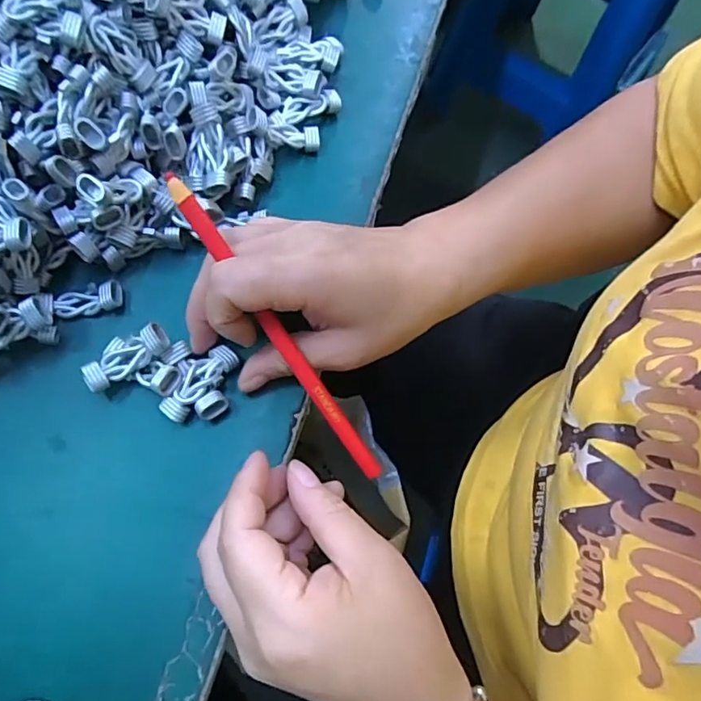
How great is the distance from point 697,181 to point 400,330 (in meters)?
0.15

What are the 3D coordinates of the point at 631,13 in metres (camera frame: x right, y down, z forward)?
(0.465, -0.559, 0.983)

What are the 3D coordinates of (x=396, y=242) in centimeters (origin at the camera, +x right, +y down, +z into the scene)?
(2.0, -4.9, 25.6)

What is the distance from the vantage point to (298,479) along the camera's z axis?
219 mm

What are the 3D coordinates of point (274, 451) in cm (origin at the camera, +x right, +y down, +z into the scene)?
(-3.9, 5.2, 25.9)

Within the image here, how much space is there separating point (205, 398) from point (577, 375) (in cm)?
17.1

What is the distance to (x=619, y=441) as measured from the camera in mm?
204

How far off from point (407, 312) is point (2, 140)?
0.21m

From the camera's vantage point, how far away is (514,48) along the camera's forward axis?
4.582 feet

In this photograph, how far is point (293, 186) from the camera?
1.053 ft

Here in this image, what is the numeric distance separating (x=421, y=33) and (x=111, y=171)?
228 millimetres

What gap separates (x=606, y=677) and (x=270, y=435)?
0.17 metres

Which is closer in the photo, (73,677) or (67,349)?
(73,677)

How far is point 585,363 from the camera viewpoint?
0.770 ft

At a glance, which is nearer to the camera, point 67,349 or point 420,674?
point 420,674

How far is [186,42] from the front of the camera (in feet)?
0.99

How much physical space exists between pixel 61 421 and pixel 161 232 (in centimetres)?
11.3

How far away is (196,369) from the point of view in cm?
26.2

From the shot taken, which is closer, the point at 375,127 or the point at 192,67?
the point at 192,67

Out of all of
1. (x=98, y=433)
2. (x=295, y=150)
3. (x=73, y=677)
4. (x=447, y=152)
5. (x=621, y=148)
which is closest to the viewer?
(x=73, y=677)

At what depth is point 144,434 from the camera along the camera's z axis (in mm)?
254

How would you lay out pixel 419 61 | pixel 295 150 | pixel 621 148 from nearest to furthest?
pixel 621 148 < pixel 295 150 < pixel 419 61

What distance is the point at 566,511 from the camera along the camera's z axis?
0.21 meters
